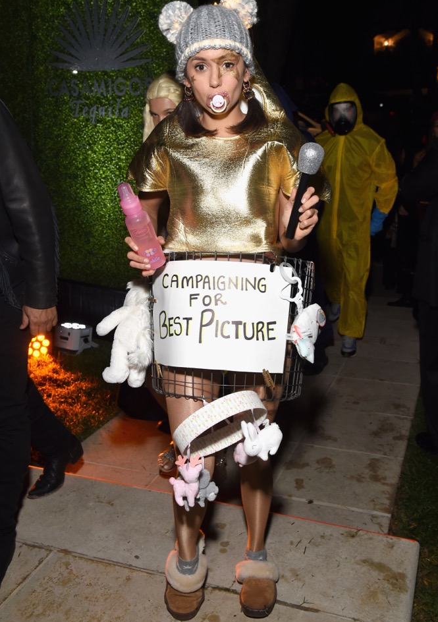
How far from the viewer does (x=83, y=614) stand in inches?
98.5

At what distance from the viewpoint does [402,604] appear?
2.56 meters

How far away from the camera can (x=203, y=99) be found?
225cm

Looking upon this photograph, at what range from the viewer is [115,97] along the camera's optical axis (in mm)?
5724

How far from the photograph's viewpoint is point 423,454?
4.14 meters

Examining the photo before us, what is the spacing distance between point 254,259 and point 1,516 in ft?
5.19

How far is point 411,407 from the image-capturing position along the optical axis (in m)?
4.91

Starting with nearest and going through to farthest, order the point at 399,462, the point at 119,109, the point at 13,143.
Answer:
the point at 13,143
the point at 399,462
the point at 119,109

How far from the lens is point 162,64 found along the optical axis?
5436 millimetres

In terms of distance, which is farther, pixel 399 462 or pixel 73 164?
pixel 73 164

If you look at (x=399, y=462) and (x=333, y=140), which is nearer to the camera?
(x=399, y=462)

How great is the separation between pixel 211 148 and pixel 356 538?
1892mm

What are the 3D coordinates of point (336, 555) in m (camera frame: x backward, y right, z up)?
(-2.86, 0.52, -1.09)

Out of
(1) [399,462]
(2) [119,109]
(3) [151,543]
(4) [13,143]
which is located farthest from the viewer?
(2) [119,109]

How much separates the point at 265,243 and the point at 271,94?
0.61 metres

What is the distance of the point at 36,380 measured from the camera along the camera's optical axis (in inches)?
206

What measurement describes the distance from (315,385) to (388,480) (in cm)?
162

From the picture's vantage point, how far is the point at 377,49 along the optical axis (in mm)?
20378

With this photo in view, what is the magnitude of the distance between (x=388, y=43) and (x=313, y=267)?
2032 cm

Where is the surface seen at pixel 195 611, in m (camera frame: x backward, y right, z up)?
(-2.50, -0.09, -1.17)

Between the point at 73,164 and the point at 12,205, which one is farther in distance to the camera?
the point at 73,164

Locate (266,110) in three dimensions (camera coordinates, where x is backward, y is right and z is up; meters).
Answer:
(-2.44, 0.18, 0.77)

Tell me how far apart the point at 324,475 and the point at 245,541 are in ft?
3.48
